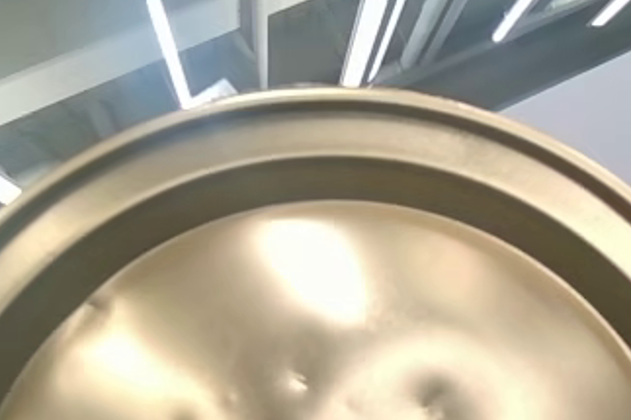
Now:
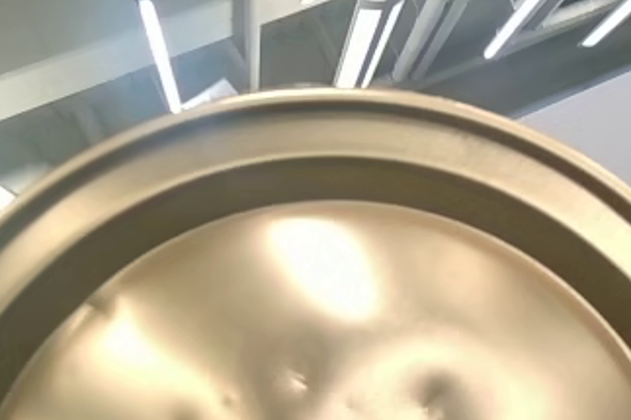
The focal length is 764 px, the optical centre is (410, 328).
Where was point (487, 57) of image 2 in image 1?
[496, 40]
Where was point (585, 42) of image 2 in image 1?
[594, 21]
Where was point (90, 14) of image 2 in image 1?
[98, 11]
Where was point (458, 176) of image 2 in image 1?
moved
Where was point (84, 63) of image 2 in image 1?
[94, 60]
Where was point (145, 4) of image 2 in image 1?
out of view
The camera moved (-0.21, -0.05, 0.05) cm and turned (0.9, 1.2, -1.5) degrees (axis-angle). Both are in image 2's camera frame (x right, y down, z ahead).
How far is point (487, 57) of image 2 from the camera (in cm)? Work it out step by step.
Match in image 1: (496, 40)
Lens distortion: small
Without the rotation = (496, 40) rotated by (-0.9, -1.2, 1.5) degrees = (487, 56)
Parallax in y = 56 - 57 = -1 px, too small to triangulate
Depth ≈ 491.1 cm
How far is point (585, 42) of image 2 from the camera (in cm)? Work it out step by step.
Match in image 1: (594, 21)
Lens distortion: small
Without the rotation = (594, 21) rotated by (-0.9, -1.2, 1.5) degrees = (584, 41)
Parallax in x = 584 - 585 = -1 px, too small to triangulate
Depth ≈ 503.0 cm
